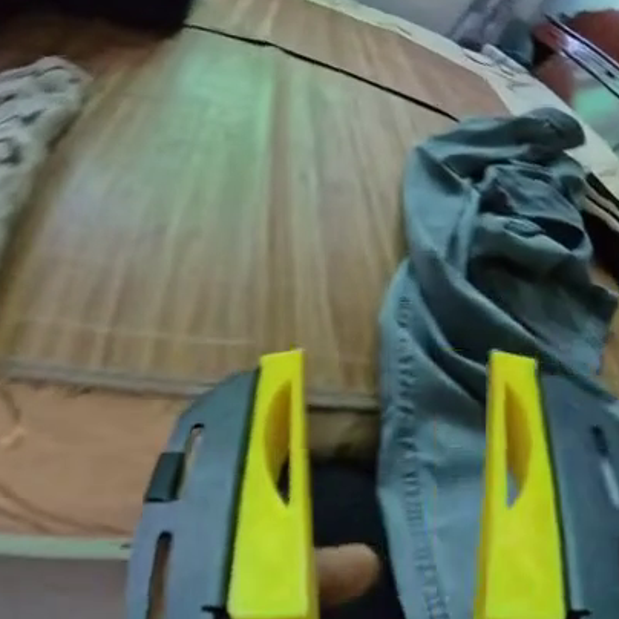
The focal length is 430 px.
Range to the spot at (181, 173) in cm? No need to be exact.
48cm
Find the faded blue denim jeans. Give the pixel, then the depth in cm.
(487, 258), 53cm
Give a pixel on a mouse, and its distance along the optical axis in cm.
Mouse not found
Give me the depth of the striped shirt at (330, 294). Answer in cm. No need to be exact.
Not in view
